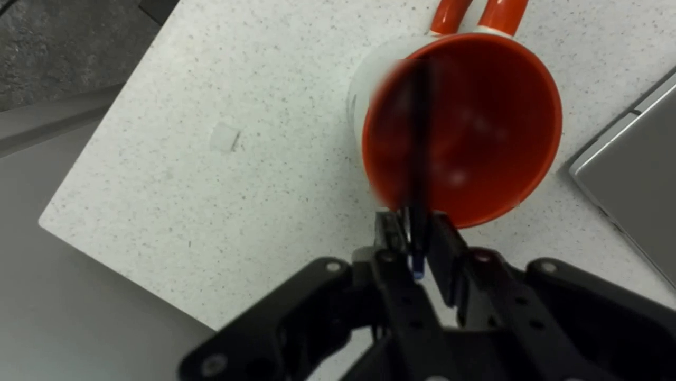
[request] Checking: how far is the spot at column 542, row 128 from my camera right now?
[reply] ~17.0 cm
[request] I'm checking: the spot at column 277, row 72 further than 40 cm from the camera? (yes/no)
[reply] no
[request] does the spot at column 405, row 231 exceed 6.8 cm in distance from the camera
(yes/no)
[reply] yes
[request] Depth to the spot at column 482, row 211, please.
[reply] ~16.9 cm
[request] Roughly how far is the spot at column 542, row 128 from the spot at column 52, row 141 in the actual scene?
[reply] ~53.8 cm
[request] How much further away from here is the spot at column 79, row 43 than the spot at column 22, row 199?
[reply] ~69.9 cm
[request] Distance of the spot at column 52, row 141 from the lens?
[reply] ~47.6 cm
[request] How far is the spot at column 482, row 211 away from the spot at column 277, row 72?
[reply] ~14.9 cm
